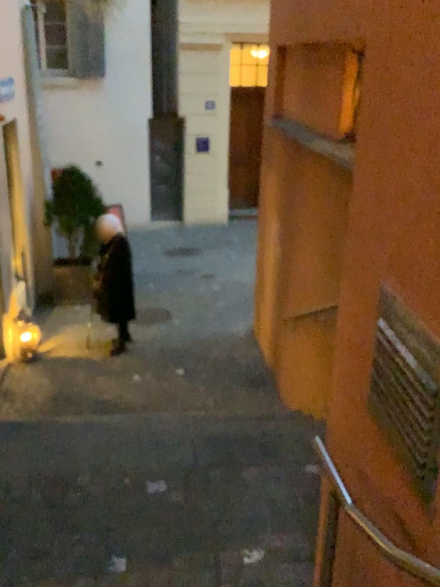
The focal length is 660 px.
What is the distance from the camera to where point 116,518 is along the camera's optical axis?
10.4ft

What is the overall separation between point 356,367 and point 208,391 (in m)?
2.58

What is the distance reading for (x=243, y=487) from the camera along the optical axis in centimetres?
343

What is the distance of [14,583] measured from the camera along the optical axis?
8.93ft

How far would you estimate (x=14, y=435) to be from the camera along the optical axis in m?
3.94

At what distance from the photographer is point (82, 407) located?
14.3ft

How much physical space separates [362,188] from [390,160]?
10.5 inches

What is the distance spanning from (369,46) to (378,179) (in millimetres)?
375

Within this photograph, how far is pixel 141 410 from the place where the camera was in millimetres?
4304

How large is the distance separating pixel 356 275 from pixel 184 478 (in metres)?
1.88

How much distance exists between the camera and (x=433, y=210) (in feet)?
4.79

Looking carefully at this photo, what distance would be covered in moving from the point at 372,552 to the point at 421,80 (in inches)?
50.3

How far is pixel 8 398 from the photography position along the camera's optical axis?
14.8 ft

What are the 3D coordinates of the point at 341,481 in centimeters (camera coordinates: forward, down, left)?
(223, 63, -41)

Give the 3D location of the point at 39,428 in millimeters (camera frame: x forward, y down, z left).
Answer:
(4024, 831, 1106)

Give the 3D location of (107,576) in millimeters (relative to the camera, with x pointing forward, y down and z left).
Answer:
(2765, 1192, 474)

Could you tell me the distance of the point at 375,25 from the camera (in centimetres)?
183

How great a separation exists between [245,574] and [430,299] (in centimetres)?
181
